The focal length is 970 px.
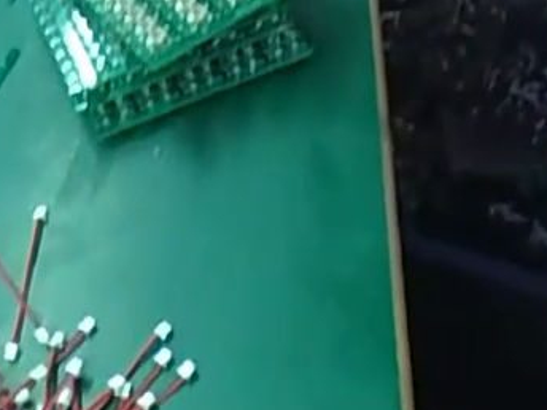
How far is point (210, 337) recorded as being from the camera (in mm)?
316

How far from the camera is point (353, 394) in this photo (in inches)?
11.89

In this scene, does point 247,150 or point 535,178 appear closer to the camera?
point 247,150

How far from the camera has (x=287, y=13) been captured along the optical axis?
369 millimetres

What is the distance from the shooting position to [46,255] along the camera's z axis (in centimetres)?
34.0

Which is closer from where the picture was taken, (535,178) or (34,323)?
(34,323)

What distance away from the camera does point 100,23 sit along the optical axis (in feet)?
1.178

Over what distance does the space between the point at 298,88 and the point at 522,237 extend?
0.474 m

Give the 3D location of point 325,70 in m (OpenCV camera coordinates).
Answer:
(0.020, -0.053, 0.384)

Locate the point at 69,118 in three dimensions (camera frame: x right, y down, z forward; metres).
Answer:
(-0.078, -0.033, 0.365)

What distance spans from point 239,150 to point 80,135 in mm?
60

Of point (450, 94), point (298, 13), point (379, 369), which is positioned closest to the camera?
point (379, 369)

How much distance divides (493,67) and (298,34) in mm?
515

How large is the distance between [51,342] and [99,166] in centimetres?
7.3

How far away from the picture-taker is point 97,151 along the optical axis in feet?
1.186

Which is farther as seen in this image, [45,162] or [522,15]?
[522,15]

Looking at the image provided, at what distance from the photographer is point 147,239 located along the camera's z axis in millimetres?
342

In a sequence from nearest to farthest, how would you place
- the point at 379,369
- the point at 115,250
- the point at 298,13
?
the point at 379,369, the point at 115,250, the point at 298,13

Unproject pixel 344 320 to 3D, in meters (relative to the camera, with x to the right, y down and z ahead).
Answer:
(0.022, 0.036, 0.315)

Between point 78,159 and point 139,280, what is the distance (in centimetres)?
5.9

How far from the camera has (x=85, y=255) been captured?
0.336 metres

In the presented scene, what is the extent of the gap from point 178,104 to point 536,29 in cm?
64.1

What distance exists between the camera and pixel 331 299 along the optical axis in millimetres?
320
